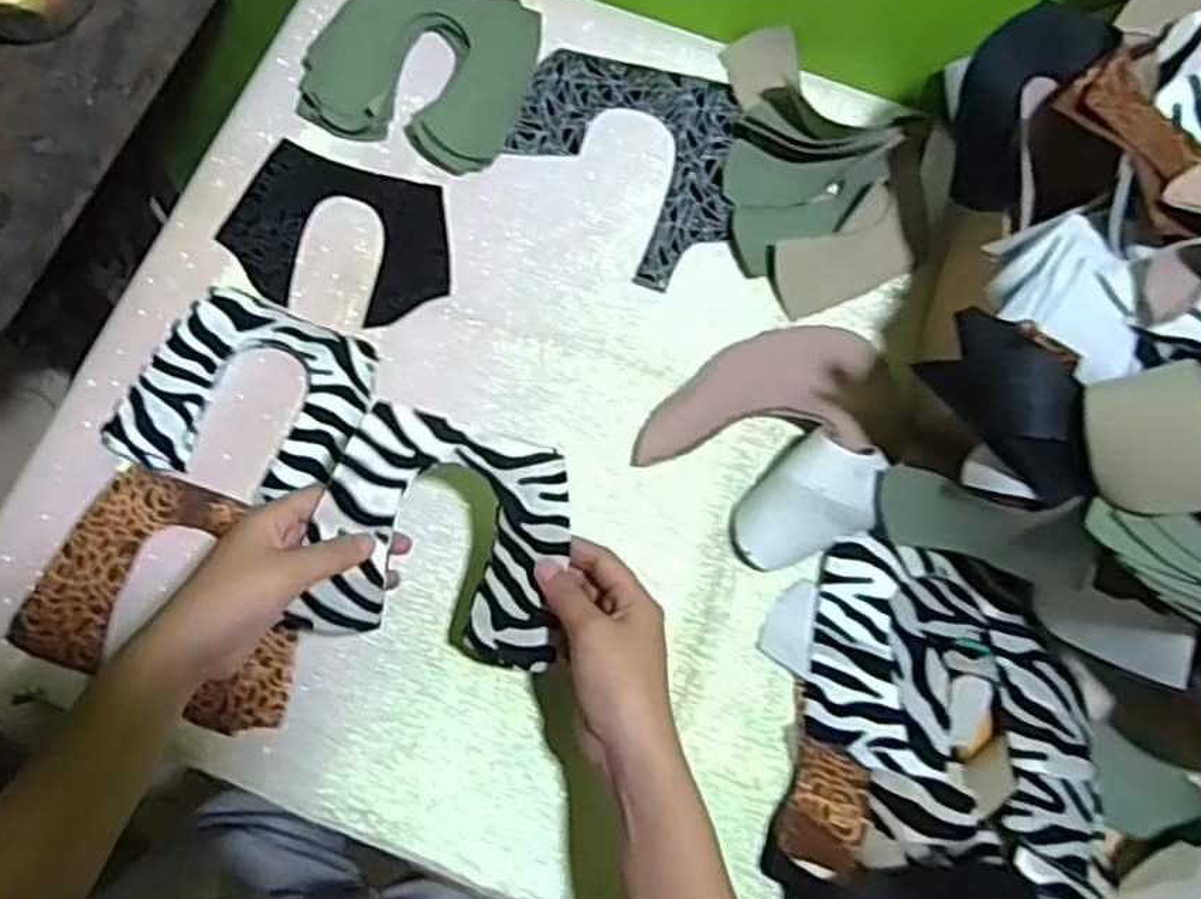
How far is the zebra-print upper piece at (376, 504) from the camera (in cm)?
49.2
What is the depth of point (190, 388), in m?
0.573
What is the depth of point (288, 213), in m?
0.628
